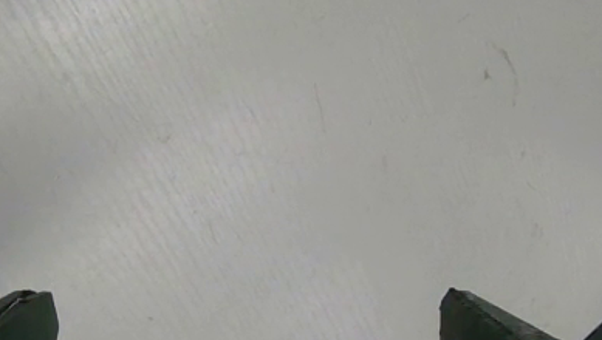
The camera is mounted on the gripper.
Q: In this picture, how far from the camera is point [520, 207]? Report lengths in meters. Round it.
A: 0.41 meters.
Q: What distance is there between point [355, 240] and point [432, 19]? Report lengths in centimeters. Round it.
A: 12 centimeters.
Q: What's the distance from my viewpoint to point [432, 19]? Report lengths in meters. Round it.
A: 0.34 meters.
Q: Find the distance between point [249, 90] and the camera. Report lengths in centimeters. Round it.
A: 30 centimeters.
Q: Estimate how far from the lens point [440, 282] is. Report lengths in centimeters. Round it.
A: 39 centimeters.
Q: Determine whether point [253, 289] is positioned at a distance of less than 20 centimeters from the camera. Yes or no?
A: No.
